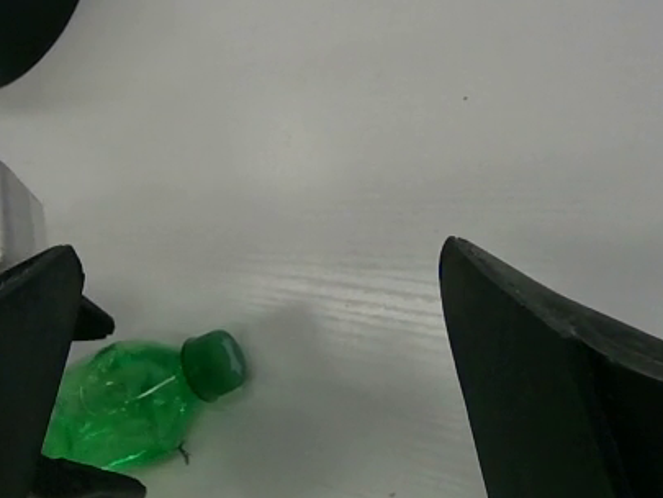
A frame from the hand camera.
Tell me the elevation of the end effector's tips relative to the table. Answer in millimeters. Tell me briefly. The tips are 166 millimeters up.
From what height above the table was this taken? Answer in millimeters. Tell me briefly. It's 287 millimeters up.
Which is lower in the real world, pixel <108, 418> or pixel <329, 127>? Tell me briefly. Pixel <329, 127> is lower.
